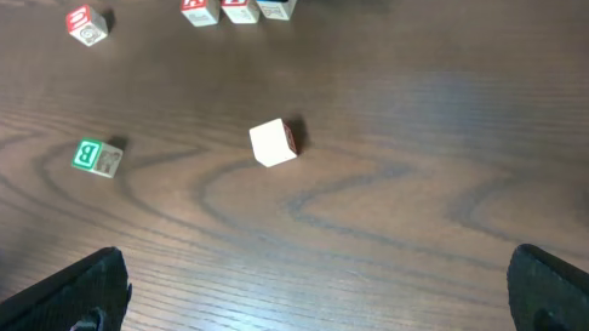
In the tool frame, what is the left/right and up/down move toward the red-faced cube at 240,7 in centimetres? A rough figure will do. left by 8 cm, up by 2 cm
how much further forward from the fingertips to the block at 98,157
Use centimetres. A rough figure will do. roughly 27 cm
hmm, the block at 98,157... left of my hand or right? left
Determine the axial distance between the fingertips and the red-faced cube at 240,7. Use centimetres. A rough figure will do. roughly 35 cm
